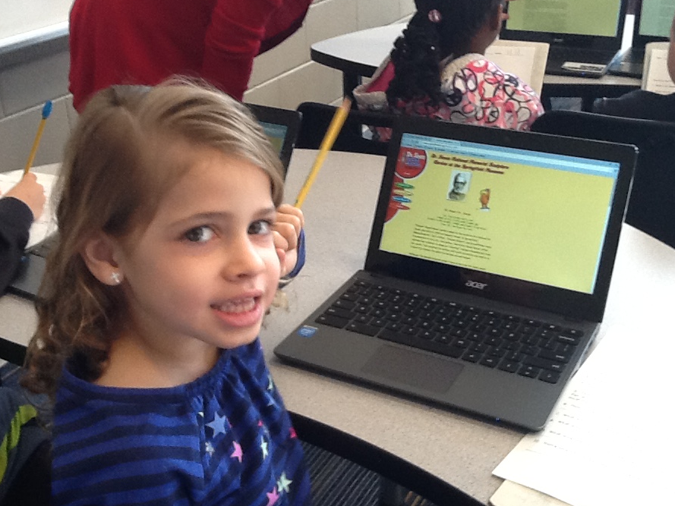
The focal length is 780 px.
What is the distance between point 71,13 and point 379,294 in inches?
43.6

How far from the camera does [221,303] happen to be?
2.52 feet

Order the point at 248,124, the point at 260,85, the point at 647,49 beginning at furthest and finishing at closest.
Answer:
the point at 260,85, the point at 647,49, the point at 248,124

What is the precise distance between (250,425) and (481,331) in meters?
0.36

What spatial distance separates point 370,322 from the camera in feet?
3.62

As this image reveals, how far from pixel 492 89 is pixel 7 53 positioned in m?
1.31

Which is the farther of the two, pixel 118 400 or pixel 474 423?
pixel 474 423

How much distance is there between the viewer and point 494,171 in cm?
114

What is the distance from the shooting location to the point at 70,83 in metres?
1.86

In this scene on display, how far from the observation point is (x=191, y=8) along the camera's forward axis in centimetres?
168

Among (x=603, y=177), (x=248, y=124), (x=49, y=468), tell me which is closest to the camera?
(x=49, y=468)

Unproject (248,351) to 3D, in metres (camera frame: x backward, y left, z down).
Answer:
(-0.96, 0.11, 0.12)

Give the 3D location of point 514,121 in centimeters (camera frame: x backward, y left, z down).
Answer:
(-200, -45, -34)

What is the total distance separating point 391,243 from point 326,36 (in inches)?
115

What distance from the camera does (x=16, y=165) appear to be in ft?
7.58

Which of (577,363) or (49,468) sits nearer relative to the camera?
(49,468)

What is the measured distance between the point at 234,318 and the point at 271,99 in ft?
9.77

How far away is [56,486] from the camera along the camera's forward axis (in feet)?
2.39

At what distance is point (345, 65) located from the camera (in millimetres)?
2759

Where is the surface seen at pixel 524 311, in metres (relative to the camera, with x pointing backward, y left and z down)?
(-1.11, -0.27, 0.08)

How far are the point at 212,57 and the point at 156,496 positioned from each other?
3.59 feet

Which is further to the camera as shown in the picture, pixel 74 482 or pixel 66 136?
pixel 66 136

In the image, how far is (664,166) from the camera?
166cm
